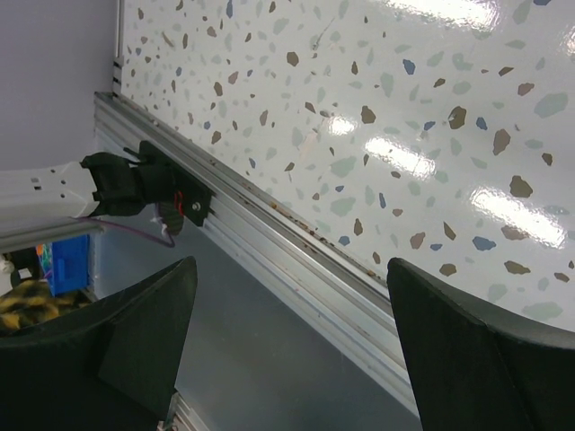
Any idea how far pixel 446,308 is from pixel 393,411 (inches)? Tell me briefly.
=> Roughly 15.3 inches in a straight line.
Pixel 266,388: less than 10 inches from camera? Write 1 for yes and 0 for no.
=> 0
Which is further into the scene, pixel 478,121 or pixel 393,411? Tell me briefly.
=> I'd go with pixel 393,411.
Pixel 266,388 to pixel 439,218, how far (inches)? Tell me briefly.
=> roughly 15.7 inches
